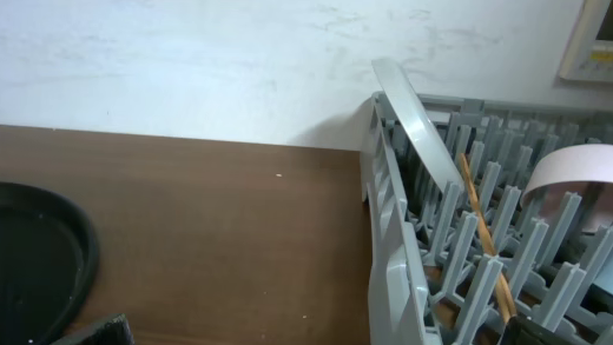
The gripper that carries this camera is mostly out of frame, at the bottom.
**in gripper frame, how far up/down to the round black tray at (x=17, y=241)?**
128 mm down

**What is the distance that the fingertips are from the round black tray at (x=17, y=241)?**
About 404 mm

